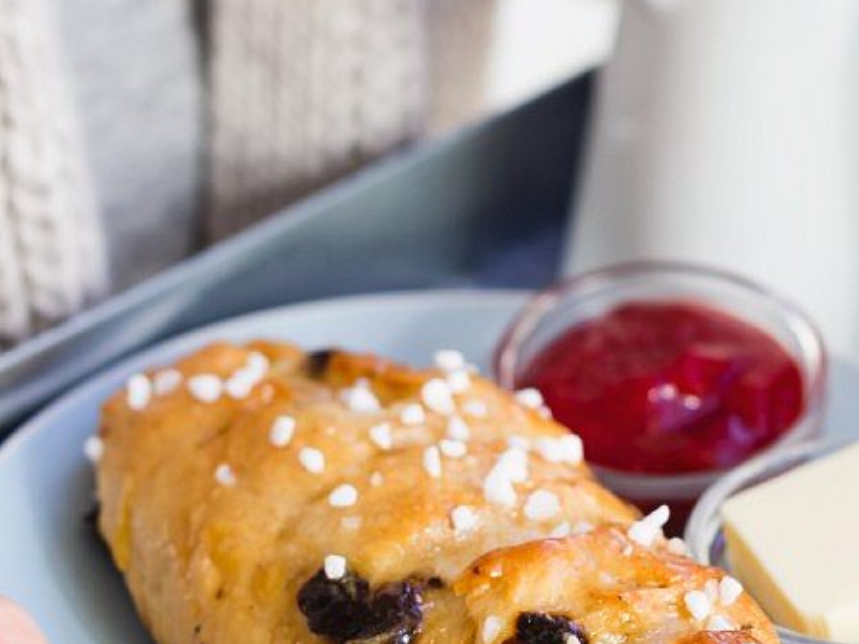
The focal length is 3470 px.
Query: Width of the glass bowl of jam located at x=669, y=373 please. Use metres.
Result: 0.07 metres
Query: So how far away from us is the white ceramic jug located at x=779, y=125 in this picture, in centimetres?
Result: 76 centimetres
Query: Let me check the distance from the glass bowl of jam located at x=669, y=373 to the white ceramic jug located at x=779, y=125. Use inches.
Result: 3 inches
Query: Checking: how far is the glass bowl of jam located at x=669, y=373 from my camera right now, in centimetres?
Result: 70 centimetres
